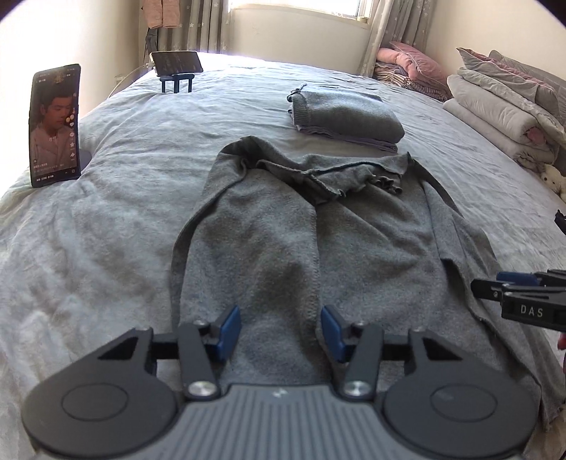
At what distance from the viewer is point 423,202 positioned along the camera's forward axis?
307 millimetres

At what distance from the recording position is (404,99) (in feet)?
3.094

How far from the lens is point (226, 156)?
10.56 inches

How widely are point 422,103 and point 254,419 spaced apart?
142.8 centimetres

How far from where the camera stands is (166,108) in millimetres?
427

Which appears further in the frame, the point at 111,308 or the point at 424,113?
the point at 424,113

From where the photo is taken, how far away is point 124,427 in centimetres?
4.1

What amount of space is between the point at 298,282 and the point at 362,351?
4.05 inches

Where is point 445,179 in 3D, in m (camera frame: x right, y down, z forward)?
(0.292, -0.122, 0.386)

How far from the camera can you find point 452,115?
1.059 m

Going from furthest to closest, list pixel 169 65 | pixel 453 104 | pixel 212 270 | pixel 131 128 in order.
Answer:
pixel 453 104
pixel 169 65
pixel 131 128
pixel 212 270

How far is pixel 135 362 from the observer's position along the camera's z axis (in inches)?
2.59

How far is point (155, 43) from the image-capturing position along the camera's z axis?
4.976 feet

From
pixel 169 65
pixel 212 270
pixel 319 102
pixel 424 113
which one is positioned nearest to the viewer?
pixel 212 270

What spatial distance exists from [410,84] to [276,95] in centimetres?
170.1

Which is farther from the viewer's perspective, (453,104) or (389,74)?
(389,74)

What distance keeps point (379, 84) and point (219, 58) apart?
2.756ft

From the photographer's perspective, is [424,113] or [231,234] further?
[424,113]

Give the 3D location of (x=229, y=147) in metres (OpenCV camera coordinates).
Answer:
(-0.055, -0.113, 0.275)

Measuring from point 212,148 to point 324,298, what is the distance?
25.3 centimetres

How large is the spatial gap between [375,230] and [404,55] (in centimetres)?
225.1

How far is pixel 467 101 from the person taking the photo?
938 millimetres

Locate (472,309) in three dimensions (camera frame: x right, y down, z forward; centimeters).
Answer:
(17.7, 5.5, 19.1)
